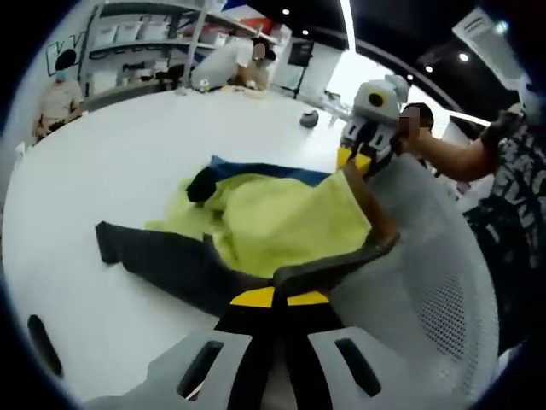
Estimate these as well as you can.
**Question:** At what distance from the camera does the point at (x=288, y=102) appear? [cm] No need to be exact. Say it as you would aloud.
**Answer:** one hundred fifty-five centimetres

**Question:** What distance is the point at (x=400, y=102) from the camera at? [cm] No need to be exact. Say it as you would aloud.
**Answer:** twenty centimetres

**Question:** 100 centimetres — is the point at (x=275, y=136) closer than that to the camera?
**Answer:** yes

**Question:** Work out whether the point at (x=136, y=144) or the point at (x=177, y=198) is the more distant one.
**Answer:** the point at (x=136, y=144)

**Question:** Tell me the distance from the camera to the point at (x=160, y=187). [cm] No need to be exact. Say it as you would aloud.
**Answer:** thirty-one centimetres

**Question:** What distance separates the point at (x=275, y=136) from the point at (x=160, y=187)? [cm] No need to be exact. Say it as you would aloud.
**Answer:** fifty centimetres

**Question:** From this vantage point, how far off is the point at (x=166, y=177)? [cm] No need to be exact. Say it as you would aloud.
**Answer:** thirty-three centimetres

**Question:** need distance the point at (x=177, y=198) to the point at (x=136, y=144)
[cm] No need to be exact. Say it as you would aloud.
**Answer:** twenty-eight centimetres

